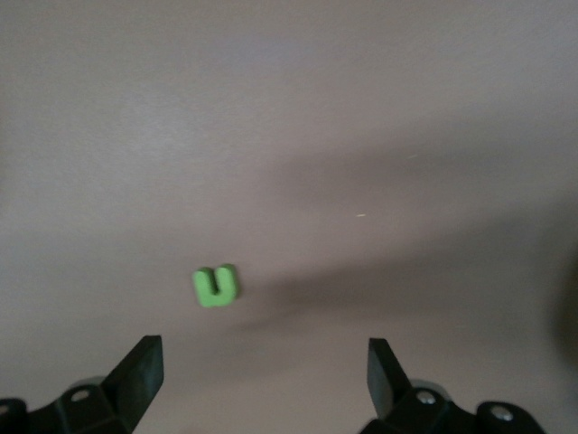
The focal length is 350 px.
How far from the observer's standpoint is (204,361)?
23.3cm

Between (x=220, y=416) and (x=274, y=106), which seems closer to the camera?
(x=274, y=106)

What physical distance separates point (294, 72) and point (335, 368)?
0.183 m

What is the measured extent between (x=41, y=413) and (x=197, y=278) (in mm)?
113

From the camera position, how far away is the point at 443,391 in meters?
0.224

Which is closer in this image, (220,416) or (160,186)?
(160,186)

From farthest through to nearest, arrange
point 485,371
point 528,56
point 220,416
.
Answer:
point 220,416, point 485,371, point 528,56

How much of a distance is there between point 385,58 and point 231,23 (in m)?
0.086

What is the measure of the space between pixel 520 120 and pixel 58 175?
27.2 cm

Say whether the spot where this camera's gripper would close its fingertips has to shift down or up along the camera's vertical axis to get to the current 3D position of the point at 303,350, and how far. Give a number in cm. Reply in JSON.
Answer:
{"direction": "down", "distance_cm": 2.5}

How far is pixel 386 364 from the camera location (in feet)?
0.404

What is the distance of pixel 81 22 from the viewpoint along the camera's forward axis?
0.195 m

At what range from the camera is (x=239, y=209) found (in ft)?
0.689

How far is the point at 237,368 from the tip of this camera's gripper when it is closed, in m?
0.083

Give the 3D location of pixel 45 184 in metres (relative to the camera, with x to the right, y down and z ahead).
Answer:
(-0.154, -0.021, 0.216)

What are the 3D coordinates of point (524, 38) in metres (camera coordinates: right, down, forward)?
(0.121, -0.094, 0.180)

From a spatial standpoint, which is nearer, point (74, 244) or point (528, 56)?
point (528, 56)

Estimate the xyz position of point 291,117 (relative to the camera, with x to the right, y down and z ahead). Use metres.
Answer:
(0.000, -0.057, 0.197)

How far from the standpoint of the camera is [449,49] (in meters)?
0.184

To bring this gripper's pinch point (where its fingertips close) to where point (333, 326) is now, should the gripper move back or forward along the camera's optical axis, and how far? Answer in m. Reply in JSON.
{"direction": "forward", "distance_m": 0.057}

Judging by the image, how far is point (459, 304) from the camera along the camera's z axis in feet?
0.694

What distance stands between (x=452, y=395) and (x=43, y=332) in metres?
0.277

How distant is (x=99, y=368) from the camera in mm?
240

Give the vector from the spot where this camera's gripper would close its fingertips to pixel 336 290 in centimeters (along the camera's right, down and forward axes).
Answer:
(3.9, -1.5, 5.2)

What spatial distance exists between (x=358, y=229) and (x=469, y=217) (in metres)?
0.063

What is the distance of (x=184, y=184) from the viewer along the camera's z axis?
21.0 cm

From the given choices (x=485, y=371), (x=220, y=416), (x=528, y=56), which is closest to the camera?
(x=528, y=56)
